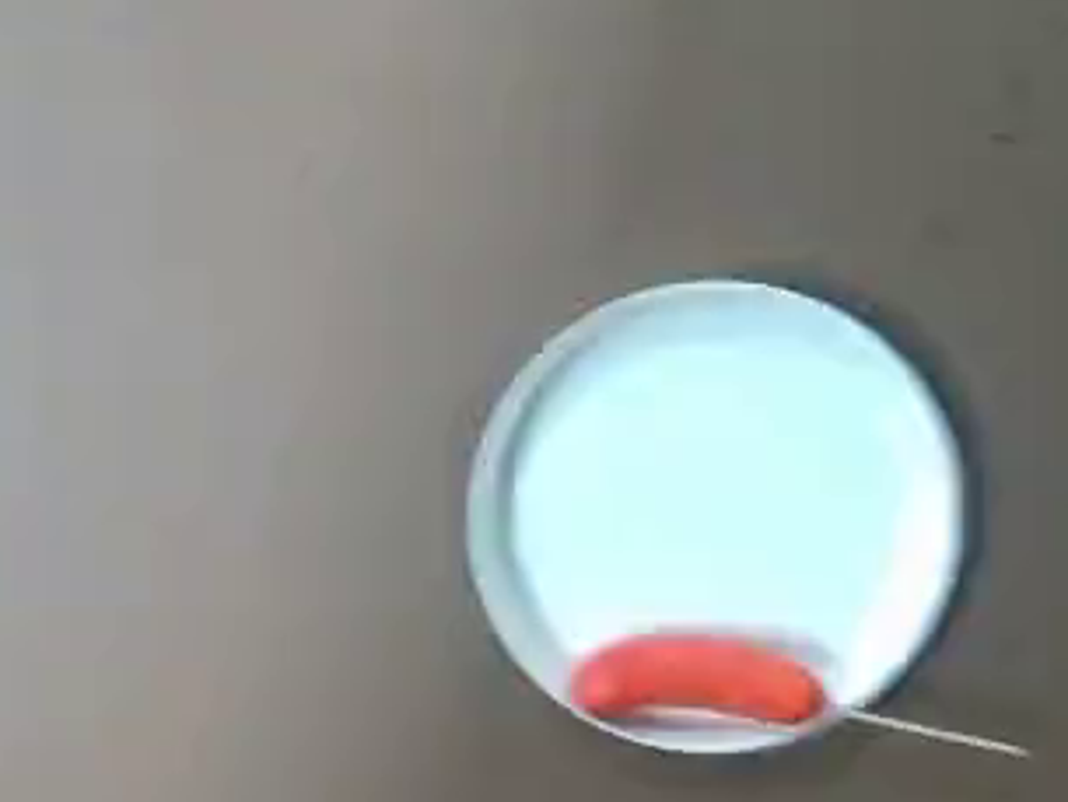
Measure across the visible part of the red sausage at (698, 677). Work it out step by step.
Real size ≈ 9.2 cm
Edge pixels: (576, 672), (817, 682)
Size in pixels = √((817 − 576)² + (682 − 672)²) = 241 px
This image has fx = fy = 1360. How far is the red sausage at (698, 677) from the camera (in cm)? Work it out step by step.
Depth = focal length × real size ÷ size in pixels = 1360 × 9.2 ÷ 241 = 51.9 cm
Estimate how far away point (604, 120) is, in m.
0.51
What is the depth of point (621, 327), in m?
0.52
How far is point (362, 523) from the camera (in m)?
0.55
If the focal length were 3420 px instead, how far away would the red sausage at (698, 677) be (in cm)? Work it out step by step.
Depth = focal length × real size ÷ size in pixels = 3420 × 9.2 ÷ 241 = 130.6 cm
